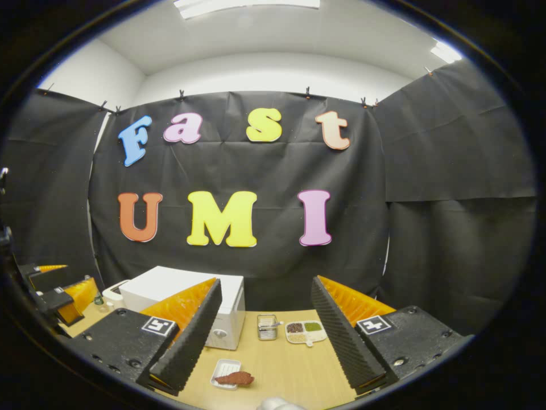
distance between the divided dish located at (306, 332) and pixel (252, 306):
400mm
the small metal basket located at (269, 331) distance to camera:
562mm
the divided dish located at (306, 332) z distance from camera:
563mm
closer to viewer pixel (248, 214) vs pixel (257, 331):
pixel (257, 331)
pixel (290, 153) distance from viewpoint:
947mm
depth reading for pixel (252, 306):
870mm
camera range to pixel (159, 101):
866mm
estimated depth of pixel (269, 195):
929mm
